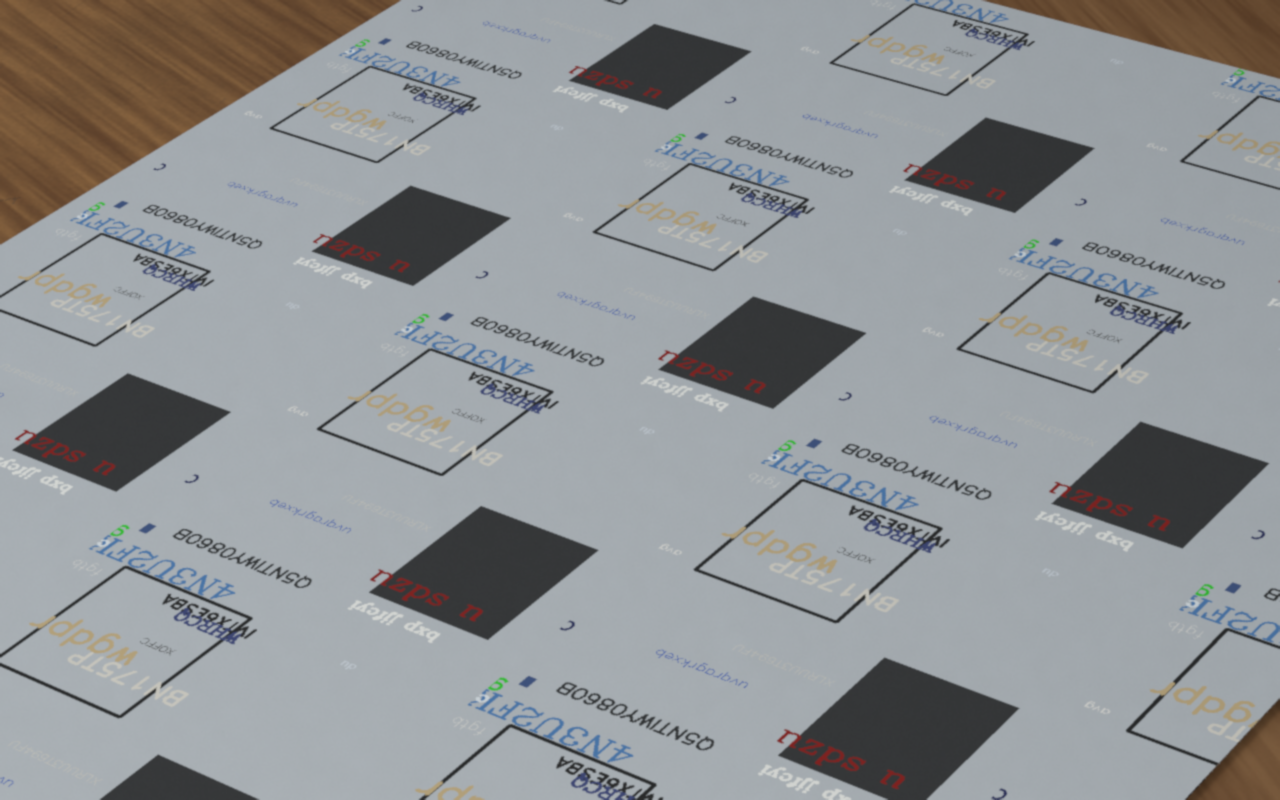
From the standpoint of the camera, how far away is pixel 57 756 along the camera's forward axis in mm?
448

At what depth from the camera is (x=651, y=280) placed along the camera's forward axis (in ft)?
1.759

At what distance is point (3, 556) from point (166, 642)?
31 mm

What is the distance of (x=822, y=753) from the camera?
0.441m

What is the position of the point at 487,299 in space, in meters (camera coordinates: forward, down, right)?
(0.534, -0.014, -0.022)

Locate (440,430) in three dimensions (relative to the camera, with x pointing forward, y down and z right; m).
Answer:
(0.505, 0.004, -0.027)

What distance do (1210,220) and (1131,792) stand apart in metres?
0.134

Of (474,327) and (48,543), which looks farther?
(474,327)

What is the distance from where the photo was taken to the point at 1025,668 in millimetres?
454

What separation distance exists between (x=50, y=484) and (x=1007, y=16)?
0.610 ft

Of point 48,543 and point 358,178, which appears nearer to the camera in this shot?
point 48,543

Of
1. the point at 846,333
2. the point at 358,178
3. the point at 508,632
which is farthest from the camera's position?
the point at 358,178

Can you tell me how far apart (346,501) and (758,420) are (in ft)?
0.186

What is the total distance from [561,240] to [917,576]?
0.100 metres

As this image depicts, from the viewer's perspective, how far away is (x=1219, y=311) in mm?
521

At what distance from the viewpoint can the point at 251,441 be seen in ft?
1.658

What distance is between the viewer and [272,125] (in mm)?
582

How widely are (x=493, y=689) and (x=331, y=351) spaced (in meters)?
0.084

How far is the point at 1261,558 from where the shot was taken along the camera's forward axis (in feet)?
1.544

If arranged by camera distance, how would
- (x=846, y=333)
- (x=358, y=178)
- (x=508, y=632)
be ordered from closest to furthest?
(x=508, y=632)
(x=846, y=333)
(x=358, y=178)

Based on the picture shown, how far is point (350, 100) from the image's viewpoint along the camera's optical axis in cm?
58.8

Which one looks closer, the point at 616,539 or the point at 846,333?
the point at 616,539

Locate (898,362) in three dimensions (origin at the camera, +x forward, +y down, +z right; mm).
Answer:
(514, -5, 35)
